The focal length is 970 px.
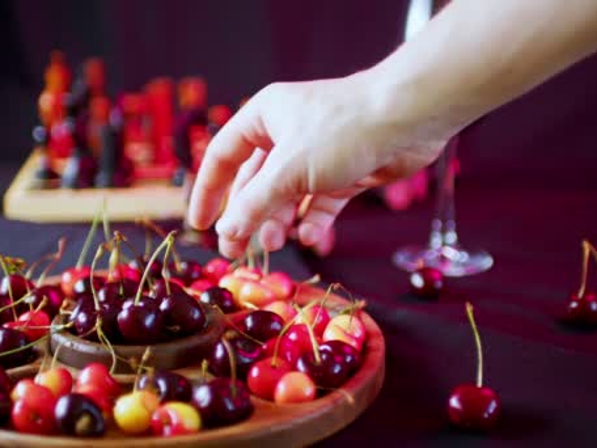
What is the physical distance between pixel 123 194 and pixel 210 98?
70 centimetres

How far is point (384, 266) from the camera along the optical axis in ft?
3.33

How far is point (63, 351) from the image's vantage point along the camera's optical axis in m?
0.62

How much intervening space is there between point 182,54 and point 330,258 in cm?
103

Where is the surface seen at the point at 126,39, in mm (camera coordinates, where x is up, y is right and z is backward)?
(370, -346, -1951)

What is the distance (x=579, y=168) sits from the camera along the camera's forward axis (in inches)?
60.9

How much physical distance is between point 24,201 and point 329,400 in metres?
0.82

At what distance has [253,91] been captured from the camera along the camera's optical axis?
6.27 feet

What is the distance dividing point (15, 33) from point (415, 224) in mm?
1094

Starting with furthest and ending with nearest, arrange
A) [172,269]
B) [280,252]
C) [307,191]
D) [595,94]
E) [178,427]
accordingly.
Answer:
1. [595,94]
2. [280,252]
3. [172,269]
4. [307,191]
5. [178,427]

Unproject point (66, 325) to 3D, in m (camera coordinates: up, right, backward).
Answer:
(-0.06, -0.15, -0.62)

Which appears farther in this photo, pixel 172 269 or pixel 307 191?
pixel 172 269

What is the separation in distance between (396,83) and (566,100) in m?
1.11

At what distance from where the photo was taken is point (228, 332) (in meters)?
0.66

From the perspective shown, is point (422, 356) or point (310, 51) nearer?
point (422, 356)

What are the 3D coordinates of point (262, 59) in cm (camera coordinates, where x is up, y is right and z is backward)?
(32, -7, -190)

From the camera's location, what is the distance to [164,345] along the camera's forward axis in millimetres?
603

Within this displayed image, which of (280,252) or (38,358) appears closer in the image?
(38,358)

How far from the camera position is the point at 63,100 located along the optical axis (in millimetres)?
1599

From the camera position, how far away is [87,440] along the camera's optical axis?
19.7 inches

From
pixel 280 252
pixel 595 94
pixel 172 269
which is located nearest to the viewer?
pixel 172 269

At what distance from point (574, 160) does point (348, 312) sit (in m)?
0.97

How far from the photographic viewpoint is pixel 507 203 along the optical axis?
4.36 ft
